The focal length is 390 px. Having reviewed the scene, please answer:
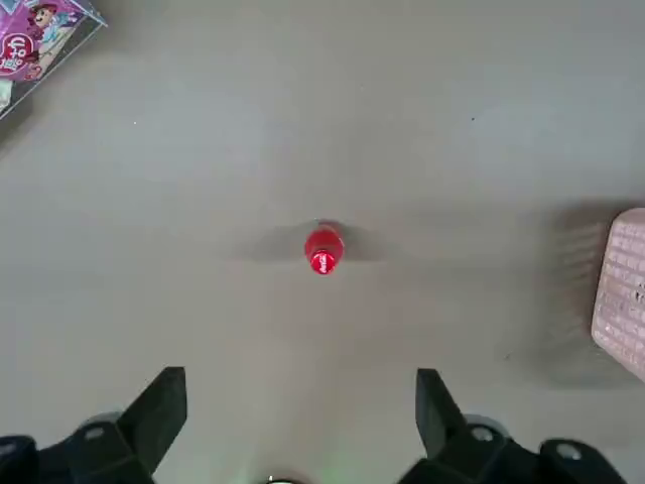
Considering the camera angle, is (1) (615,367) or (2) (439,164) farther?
(1) (615,367)

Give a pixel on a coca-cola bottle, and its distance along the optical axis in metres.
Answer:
[323,249], 0.468 metres

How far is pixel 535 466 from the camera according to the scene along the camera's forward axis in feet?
0.301

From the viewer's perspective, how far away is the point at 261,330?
653 mm

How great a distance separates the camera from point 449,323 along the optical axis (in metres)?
0.649

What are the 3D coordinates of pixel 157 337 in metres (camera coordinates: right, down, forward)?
(-0.281, 0.151, 0.657)

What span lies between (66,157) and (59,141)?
0.025m

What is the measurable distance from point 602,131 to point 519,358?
1.254 ft

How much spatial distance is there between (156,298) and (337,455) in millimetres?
421

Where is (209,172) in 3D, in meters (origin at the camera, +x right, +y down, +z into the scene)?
(-0.177, -0.115, 0.601)

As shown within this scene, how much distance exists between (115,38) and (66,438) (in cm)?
68.0

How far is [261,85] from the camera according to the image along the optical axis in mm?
575

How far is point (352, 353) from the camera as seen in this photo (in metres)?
0.661

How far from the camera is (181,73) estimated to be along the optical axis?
22.52 inches

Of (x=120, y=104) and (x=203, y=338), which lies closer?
(x=120, y=104)

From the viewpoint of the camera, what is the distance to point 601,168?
1.957 ft

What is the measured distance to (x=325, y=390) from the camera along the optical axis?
0.675 m
